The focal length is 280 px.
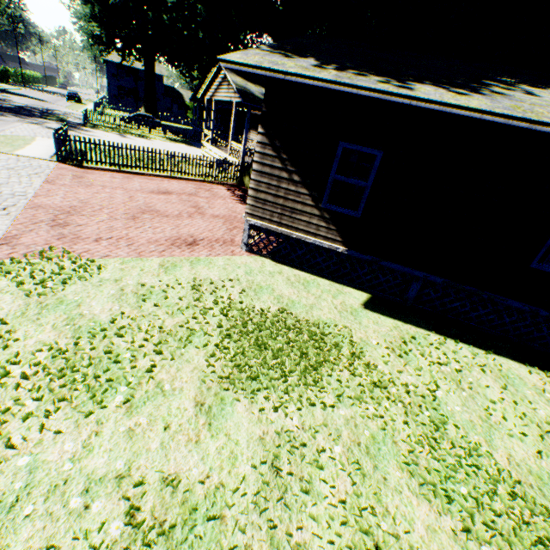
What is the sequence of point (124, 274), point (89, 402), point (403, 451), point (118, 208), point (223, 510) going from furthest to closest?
1. point (118, 208)
2. point (124, 274)
3. point (403, 451)
4. point (89, 402)
5. point (223, 510)

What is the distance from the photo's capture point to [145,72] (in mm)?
42281

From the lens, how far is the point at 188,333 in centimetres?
482

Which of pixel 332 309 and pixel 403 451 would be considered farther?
pixel 332 309

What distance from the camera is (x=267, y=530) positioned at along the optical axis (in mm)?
2762

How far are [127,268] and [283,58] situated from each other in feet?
19.3

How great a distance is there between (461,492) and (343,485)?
1562mm

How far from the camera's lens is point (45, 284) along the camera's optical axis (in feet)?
17.3

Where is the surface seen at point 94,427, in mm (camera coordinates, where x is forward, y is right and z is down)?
(3258, -2143, 1807)

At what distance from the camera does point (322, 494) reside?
3.16m

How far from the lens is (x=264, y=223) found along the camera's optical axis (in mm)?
7945

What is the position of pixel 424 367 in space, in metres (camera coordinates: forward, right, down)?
(5.51, 3.00, 1.85)

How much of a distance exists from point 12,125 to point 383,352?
85.6ft

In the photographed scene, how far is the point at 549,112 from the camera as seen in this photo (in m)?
4.86

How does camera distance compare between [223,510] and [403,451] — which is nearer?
[223,510]

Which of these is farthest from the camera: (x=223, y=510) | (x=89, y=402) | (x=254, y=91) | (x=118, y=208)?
(x=254, y=91)

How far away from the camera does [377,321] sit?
6.62 m

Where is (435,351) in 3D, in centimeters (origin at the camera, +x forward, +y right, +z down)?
(607, 354, 168)

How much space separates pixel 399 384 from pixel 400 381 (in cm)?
9

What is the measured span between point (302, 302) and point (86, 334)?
4.32 metres

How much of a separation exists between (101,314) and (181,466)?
3.06m

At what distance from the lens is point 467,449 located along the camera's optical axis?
4062mm

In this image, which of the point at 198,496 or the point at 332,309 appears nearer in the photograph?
the point at 198,496
